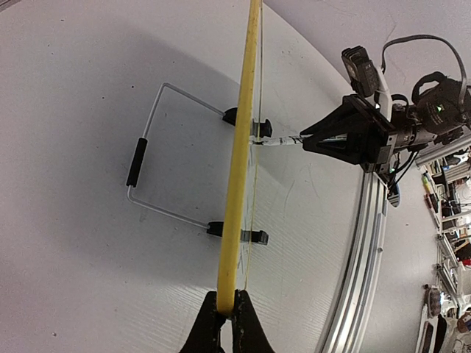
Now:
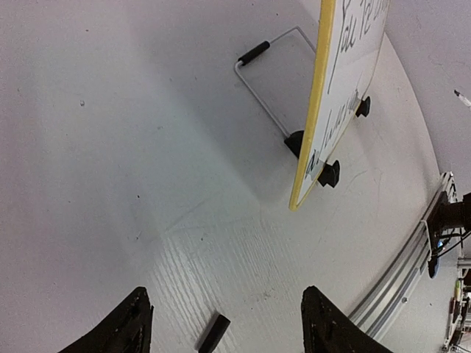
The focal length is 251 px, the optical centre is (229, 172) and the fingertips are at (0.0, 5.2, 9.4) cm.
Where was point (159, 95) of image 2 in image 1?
[95, 286]
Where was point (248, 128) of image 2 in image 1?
[175, 250]
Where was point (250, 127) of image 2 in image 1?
[176, 248]
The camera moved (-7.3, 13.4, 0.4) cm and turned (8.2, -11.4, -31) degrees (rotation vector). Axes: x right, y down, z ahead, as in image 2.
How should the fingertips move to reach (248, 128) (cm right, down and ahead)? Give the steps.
In image 1: (175, 250)
Lens distortion: small
With the camera's turn undone = (175, 250) rotated by (-8.2, 11.4, 31) degrees = (180, 259)
Parallax in y = 259 - 128 = 131 px
Pixels from centre = 259 - 172 = 87 px
Depth = (focal length × move down - pixels from centre × move ahead) / parallax = (251 × 13.4 - 87 × 0.4) / 131 = (3363.4 - 34.8) / 131 = 3328.6 / 131 = 25.4 cm
Right of the camera = (x - centre x) × depth / focal length = (248 - 229) × 25.4 / 251 = 1.9 cm
Down from the camera = (y - centre y) × depth / focal length = (128 - 172) × 25.4 / 251 = -4.5 cm
Offset = (right, down, depth) - fingertips = (1.9, -4.5, 25.4) - (0.0, 5.2, 9.4) = (1.9, -9.7, 16.0) cm
Would the fingertips close on that exact spot? no
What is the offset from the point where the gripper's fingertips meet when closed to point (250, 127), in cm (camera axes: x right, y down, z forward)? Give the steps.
In image 1: (176, 248)
Lens distortion: small
With the camera's turn undone = (176, 248) rotated by (-8.2, 11.4, 31) degrees = (182, 258)
Parallax in y = 258 - 127 = 131 px
Pixels from centre = 258 - 172 = 86 px
Depth = (focal length × move down - pixels from centre × move ahead) / parallax = (251 × 13.4 - 86 × 0.4) / 131 = (3363.4 - 34.4) / 131 = 3329 / 131 = 25.4 cm
Right of the camera = (x - centre x) × depth / focal length = (250 - 229) × 25.4 / 251 = 2.1 cm
Down from the camera = (y - centre y) × depth / focal length = (127 - 172) × 25.4 / 251 = -4.6 cm
Offset = (right, down, depth) - fingertips = (2.1, -4.6, 25.4) - (0.0, 5.2, 9.4) = (2.1, -9.8, 16.0) cm
Would the fingertips close on that exact spot? no
